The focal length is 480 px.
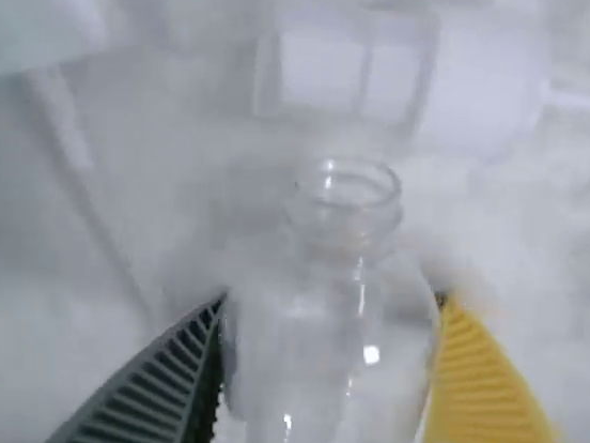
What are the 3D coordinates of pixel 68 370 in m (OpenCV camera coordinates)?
(-0.064, 0.042, 0.134)

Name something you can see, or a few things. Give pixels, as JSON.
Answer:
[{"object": "clear bottle", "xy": [330, 330]}]

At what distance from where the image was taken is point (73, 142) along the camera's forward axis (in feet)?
0.33

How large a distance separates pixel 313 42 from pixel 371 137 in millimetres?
30

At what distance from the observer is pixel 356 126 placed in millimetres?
101

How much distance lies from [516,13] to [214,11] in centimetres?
5.6

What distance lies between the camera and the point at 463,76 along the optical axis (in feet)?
0.25

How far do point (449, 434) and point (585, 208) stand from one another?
0.07 m

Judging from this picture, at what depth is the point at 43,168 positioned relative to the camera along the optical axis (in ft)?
0.34

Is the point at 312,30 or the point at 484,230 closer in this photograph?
the point at 312,30

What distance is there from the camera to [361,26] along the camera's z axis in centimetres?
7.7

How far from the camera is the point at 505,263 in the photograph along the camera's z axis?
0.12 m

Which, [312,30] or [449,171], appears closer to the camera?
[312,30]

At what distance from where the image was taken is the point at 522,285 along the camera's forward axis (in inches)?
4.86

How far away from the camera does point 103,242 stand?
0.372 ft

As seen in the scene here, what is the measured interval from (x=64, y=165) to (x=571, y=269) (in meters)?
0.12

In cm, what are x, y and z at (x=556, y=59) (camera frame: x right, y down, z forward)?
(5.1, -3.1, 9.6)
